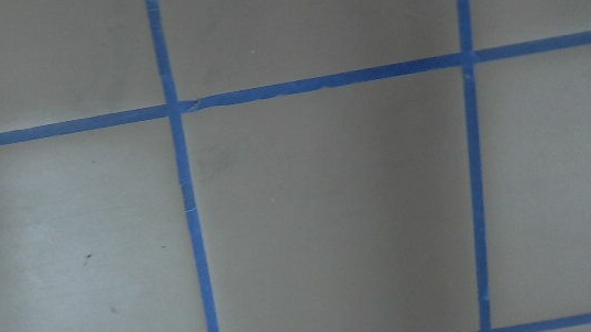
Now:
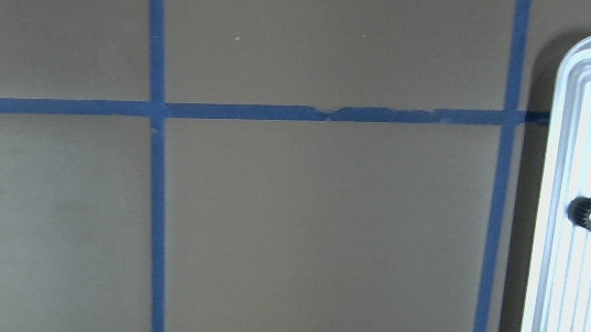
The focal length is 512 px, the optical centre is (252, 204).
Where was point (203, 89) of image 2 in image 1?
[504, 33]
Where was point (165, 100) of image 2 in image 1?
[473, 48]
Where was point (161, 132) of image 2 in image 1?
[472, 77]
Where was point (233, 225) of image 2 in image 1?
[540, 147]
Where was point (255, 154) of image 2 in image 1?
[553, 80]
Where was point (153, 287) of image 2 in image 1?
[474, 215]
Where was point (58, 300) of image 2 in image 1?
[392, 243]
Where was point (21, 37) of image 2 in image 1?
[348, 19]
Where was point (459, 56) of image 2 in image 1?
out of view
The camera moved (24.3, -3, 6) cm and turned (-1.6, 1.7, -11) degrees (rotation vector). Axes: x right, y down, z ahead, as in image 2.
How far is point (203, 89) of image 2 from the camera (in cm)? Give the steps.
In image 1: (504, 33)
Lens distortion: small
Without the rotation = (504, 33) rotated by (1.6, -1.7, 11) degrees = (516, 69)
Parallax in x = 516 - 203 = 313 px
Pixels from centre = 516 - 252 = 264 px
Depth = (focal length · move right - pixels from centre · move ahead) / parallax = (512 · 24.3 - 264 · 6) / 313 = (12441.6 - 1584) / 313 = 10857.6 / 313 = 34.7 cm
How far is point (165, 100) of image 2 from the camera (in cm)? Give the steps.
In image 1: (473, 48)
Lens distortion: small
Without the rotation = (473, 48) rotated by (1.6, -1.7, 11) degrees = (484, 78)
Parallax in x = 484 - 165 = 319 px
Pixels from centre = 484 - 252 = 232 px
Depth = (focal length · move right - pixels from centre · move ahead) / parallax = (512 · 24.3 - 232 · 6) / 319 = (12441.6 - 1392) / 319 = 11049.6 / 319 = 34.6 cm
